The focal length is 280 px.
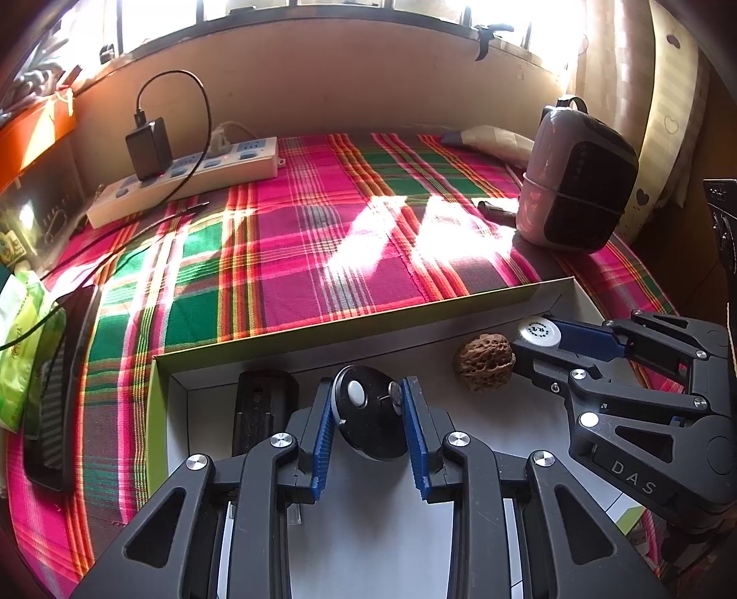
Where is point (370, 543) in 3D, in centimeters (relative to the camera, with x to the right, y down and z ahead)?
(0.1, 9.7, 9.1)

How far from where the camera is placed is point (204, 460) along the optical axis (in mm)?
64

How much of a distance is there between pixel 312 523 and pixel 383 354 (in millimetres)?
90

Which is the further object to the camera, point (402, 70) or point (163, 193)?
point (402, 70)

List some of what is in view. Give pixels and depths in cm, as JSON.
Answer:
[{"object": "white button", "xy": [356, 394], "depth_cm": 10.3}]

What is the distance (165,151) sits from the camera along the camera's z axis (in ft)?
0.742

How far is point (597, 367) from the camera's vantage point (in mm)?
93

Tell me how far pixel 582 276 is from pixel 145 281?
371mm

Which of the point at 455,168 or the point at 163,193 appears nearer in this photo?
the point at 163,193

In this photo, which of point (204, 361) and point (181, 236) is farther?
point (181, 236)

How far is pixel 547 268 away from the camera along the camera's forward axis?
207 millimetres

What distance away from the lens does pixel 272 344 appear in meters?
0.115

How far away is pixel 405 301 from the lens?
17.2cm

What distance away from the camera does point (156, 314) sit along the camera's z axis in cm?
15.0

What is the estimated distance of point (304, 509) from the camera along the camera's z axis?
0.098m

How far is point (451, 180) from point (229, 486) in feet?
1.084

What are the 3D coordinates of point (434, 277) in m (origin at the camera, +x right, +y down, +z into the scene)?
(0.045, -0.024, 0.187)

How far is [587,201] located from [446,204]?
5.28 inches
